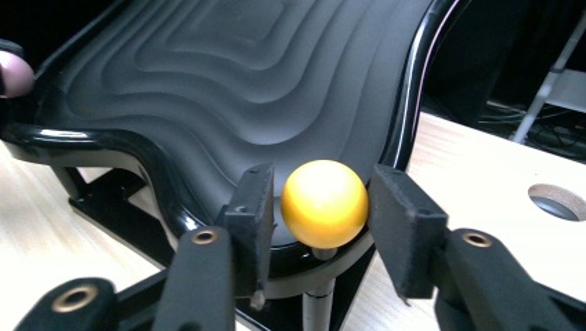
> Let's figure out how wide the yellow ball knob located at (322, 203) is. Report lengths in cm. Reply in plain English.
About 2.7 cm, judging by the image.
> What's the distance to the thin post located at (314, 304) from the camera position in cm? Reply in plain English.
Estimated at 12.3 cm.
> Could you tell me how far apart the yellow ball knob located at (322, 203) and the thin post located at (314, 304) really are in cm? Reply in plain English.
That's roughly 6.0 cm.
